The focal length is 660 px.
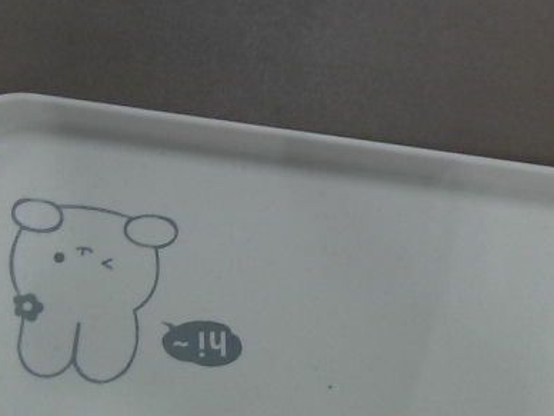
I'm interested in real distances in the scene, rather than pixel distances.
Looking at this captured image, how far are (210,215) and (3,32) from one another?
0.343 ft

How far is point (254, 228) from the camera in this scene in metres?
0.243

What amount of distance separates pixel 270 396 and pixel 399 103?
12.0cm

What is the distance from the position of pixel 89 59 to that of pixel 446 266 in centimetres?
15.5

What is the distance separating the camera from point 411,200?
9.84 inches

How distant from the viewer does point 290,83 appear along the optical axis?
10.01 inches

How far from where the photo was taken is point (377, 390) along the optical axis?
24.0 cm

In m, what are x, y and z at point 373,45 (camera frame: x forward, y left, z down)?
(0.259, -0.037, -0.062)

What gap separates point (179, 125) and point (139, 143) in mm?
16

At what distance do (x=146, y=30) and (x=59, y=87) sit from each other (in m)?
0.039

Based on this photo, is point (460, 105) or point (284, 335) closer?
point (284, 335)

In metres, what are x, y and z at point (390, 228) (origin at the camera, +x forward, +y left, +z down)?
(0.248, -0.042, 0.008)

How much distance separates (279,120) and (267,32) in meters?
0.035

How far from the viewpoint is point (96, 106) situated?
0.786ft

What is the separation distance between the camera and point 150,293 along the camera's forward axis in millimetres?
236

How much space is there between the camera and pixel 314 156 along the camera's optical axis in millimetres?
248

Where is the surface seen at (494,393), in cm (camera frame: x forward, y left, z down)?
(24.4, -8.0, 6.8)

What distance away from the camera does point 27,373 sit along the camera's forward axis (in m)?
0.228

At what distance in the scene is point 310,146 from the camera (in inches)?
9.73

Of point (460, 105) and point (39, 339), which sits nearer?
point (39, 339)
